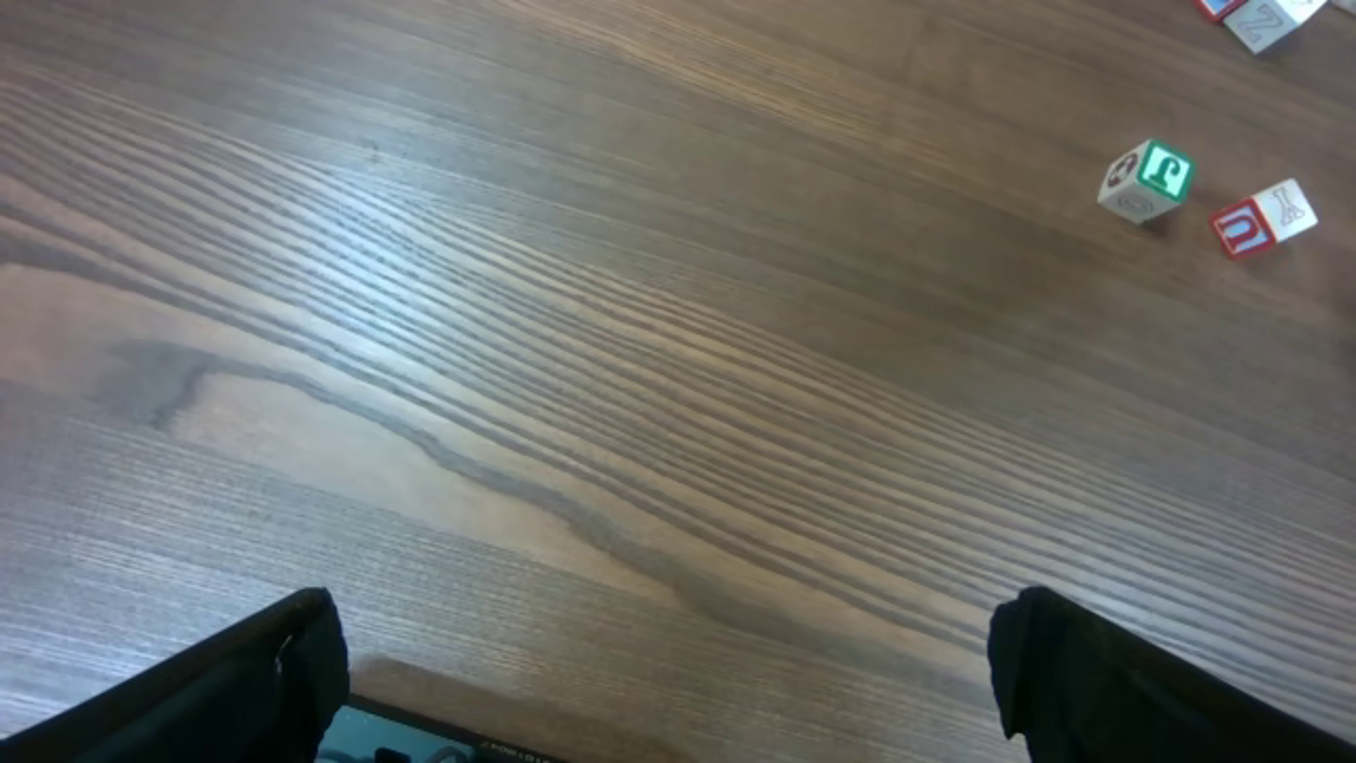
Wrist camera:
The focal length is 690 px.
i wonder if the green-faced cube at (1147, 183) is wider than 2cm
Yes
